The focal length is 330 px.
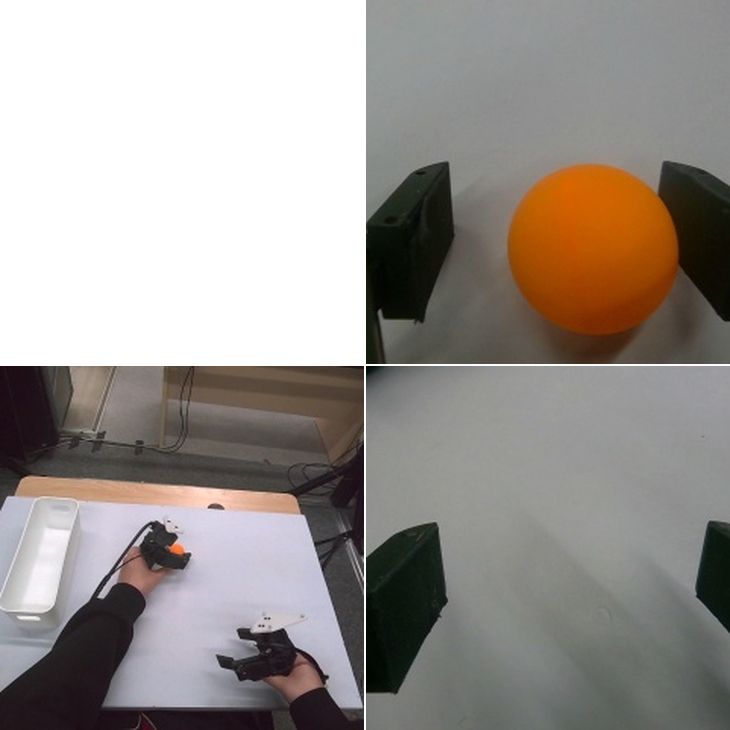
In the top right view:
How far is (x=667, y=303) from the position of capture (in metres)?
0.10

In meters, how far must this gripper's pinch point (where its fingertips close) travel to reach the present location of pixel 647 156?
0.04

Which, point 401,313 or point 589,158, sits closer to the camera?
point 401,313

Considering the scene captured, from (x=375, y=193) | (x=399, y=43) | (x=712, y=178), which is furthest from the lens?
(x=399, y=43)

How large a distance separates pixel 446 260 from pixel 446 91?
0.07 meters

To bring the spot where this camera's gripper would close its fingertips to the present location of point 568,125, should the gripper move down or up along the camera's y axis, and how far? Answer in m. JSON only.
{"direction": "up", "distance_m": 0.024}

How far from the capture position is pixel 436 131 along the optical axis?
124 millimetres

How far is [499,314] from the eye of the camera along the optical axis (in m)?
0.09

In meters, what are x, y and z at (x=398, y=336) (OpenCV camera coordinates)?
(-0.043, 0.044, 0.090)

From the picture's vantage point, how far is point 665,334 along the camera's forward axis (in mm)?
94

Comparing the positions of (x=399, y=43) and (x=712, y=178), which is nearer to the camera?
(x=712, y=178)

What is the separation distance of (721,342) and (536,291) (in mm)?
58

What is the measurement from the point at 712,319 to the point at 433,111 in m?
0.12

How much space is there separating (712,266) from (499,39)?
0.12m

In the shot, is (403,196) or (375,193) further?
(375,193)

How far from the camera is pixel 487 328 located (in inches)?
3.63

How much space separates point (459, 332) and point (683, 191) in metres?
0.07

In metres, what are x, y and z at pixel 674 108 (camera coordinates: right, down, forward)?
(0.049, -0.029, 0.133)

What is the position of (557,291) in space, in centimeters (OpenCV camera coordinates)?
(0.2, 2.3, 7.0)

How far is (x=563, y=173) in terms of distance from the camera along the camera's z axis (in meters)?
0.08

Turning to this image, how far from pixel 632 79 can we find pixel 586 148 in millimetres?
40

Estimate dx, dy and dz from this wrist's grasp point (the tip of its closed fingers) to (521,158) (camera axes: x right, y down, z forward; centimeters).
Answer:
(-1.0, -1.1, 0.7)

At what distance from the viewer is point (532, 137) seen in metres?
0.12

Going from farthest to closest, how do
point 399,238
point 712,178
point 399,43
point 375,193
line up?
point 399,43 > point 375,193 > point 712,178 > point 399,238

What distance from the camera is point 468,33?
0.15 m

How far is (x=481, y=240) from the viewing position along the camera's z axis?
10.4cm

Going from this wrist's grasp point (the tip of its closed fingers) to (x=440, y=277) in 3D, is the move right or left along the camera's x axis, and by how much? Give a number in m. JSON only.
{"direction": "left", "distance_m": 0.033}
